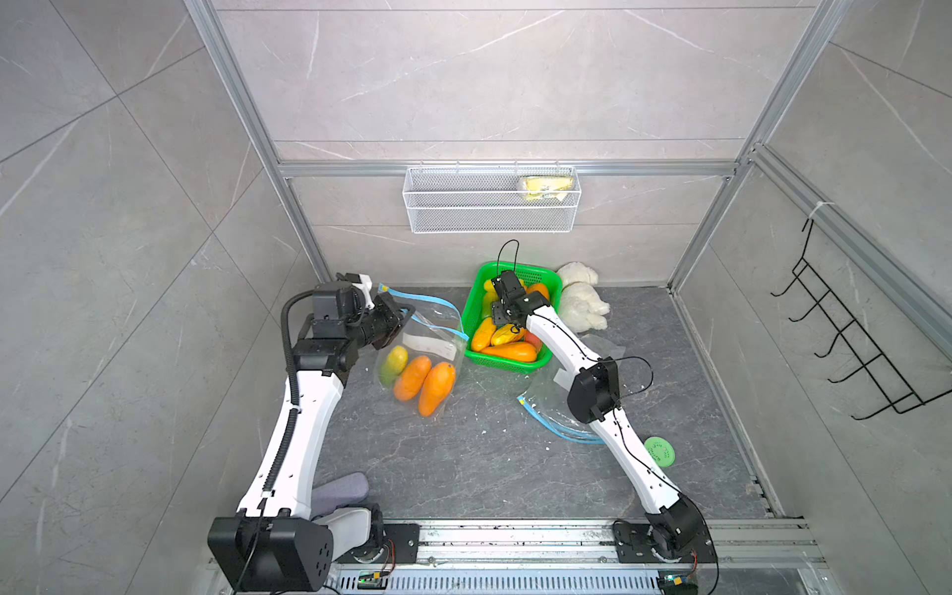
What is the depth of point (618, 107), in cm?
83.7
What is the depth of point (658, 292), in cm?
122.7
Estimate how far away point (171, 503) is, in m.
0.653
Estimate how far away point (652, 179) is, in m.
0.978
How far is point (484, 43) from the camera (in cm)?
73.8
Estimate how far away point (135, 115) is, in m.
0.578
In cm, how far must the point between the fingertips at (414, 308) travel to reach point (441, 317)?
8.2
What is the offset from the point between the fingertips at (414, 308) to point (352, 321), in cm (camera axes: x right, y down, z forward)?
-7.0, 2.5, -15.8
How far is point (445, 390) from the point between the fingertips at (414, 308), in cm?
24.5
